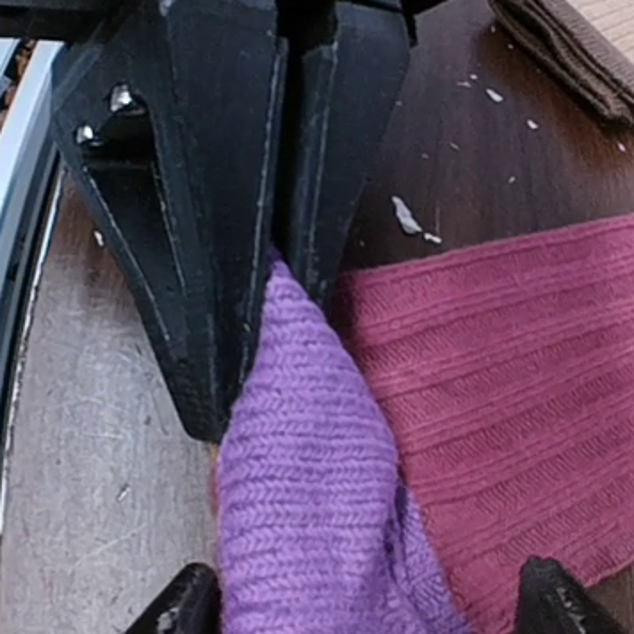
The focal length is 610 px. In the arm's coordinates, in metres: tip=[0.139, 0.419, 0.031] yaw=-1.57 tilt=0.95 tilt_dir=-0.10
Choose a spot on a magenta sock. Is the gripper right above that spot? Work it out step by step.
Magenta sock: at (586, 364)
Where the gripper would land: (372, 596)
Error right in the image ≈ 0.052 m
Error up in the image ≈ 0.048 m
Image right, in the arm's axes = (cos(yaw), sin(yaw)) = (cos(-1.57), sin(-1.57)) = (0.001, -1.000)
Image up, in the arm's axes = (-sin(yaw), cos(yaw)) = (1.000, 0.001)
Move = error right * image right + error up * image up = 0.052 * (0.001, -1.000) + 0.048 * (1.000, 0.001) = (0.048, -0.052) m
New position = tip + move = (0.139, 0.419) + (0.048, -0.052) = (0.187, 0.367) m
Distance to move = sqrt(0.048^2 + (-0.052)^2) = 0.071 m
Lined up (within 0.02 m)? 0.071 >= 0.02, so no
